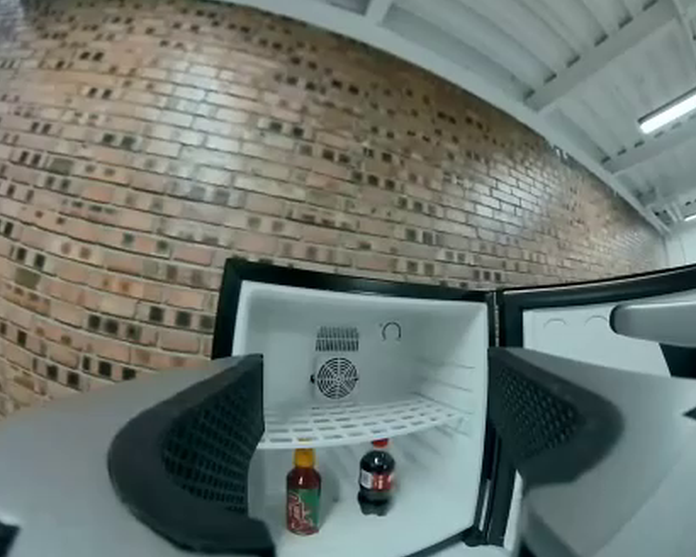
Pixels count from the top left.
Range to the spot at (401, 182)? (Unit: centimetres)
93.7 cm from the camera.

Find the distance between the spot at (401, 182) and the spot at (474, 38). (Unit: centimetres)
The distance is about 140.4 cm.

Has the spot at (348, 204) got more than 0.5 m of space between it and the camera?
Yes.

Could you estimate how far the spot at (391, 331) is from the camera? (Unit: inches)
Estimated at 22.4 in.

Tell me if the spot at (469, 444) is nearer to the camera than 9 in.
No.

